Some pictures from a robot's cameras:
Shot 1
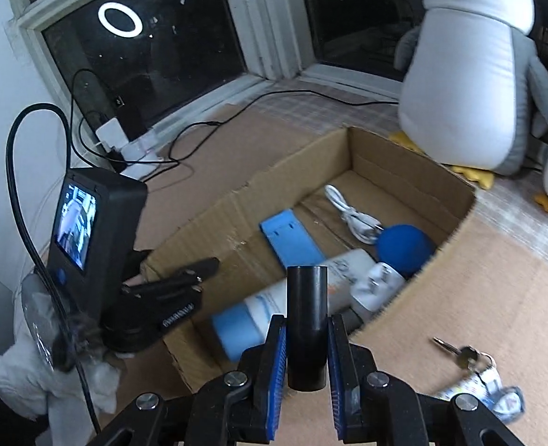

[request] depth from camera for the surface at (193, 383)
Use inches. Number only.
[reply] 6.4
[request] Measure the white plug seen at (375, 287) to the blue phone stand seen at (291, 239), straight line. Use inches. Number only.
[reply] 4.5
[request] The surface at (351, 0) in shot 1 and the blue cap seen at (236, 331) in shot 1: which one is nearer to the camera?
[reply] blue cap seen at (236, 331) in shot 1
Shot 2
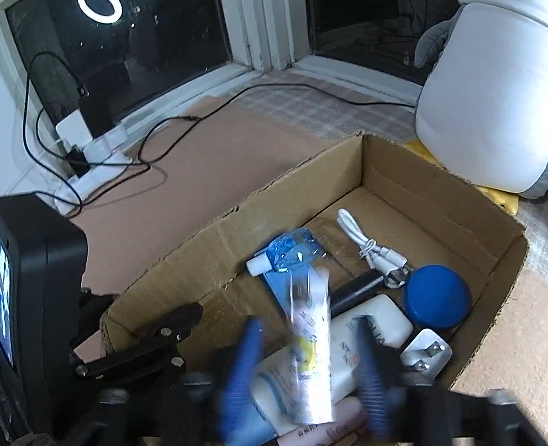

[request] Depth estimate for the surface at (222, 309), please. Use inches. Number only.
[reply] 8.5
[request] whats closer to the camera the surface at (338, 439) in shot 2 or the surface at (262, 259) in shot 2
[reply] surface at (338, 439) in shot 2
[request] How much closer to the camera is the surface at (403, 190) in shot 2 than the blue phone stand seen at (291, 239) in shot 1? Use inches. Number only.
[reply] 1.9
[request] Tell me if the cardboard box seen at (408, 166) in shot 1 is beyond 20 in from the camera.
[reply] No.
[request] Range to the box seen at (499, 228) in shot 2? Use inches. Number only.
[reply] 6.5
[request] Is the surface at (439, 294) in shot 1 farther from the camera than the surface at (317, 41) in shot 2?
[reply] No.
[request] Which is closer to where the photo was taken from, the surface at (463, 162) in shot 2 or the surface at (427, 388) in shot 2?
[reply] surface at (427, 388) in shot 2
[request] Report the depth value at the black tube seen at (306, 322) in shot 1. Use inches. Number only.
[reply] 4.3
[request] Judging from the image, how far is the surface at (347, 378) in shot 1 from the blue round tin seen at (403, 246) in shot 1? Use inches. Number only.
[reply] 7.2
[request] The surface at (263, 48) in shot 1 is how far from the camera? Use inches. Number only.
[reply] 21.4
